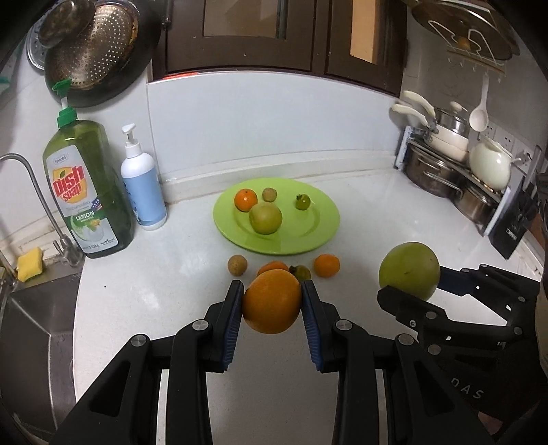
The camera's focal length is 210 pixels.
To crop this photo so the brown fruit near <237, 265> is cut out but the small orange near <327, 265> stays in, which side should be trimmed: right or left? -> Left.
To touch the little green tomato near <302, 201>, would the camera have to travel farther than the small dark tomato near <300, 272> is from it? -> Yes.
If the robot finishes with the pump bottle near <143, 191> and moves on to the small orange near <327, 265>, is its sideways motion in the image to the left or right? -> Right.
